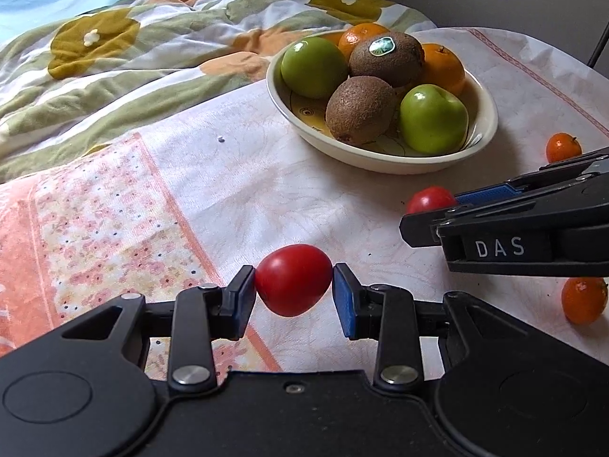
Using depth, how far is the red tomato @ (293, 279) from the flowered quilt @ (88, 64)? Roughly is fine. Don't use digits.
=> seventy-nine centimetres
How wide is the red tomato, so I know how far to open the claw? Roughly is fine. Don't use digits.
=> three centimetres
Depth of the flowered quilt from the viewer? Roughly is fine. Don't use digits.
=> sixty-seven centimetres
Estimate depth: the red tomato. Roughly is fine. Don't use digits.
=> fourteen centimetres
